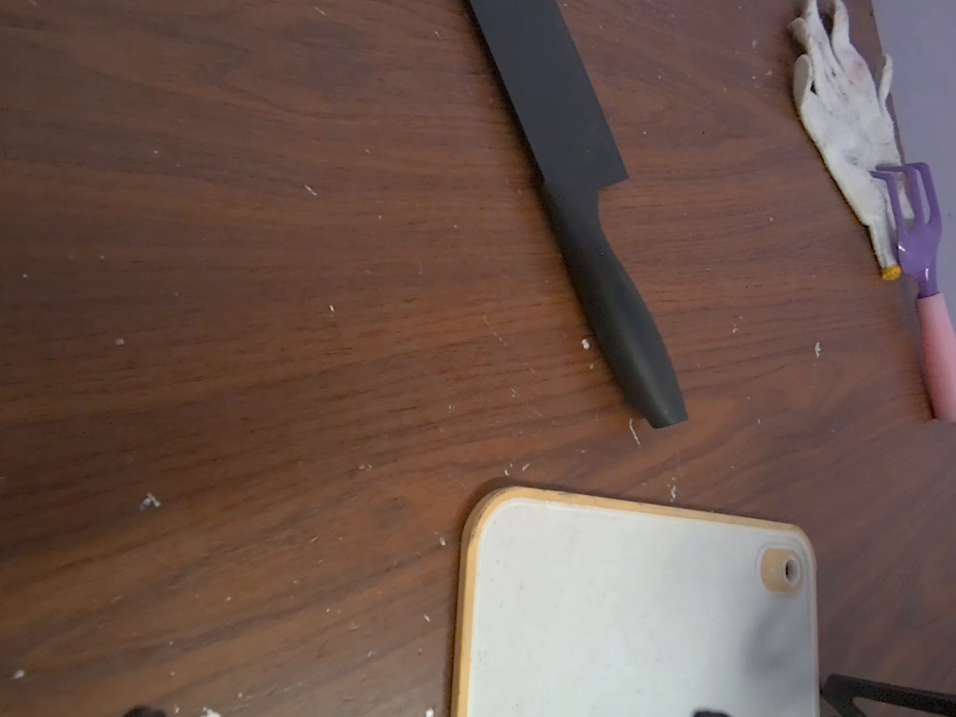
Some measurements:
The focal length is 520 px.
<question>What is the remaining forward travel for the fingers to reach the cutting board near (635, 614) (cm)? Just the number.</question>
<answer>11.9</answer>
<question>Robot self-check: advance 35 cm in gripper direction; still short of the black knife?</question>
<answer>No.</answer>
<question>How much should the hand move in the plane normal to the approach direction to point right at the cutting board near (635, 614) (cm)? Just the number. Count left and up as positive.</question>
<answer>-9.8, -10.0</answer>
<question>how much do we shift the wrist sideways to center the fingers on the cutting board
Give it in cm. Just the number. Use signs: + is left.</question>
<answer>-9.8</answer>
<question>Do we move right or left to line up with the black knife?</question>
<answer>right</answer>
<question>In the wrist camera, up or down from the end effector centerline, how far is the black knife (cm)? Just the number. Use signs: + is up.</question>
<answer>10.9</answer>
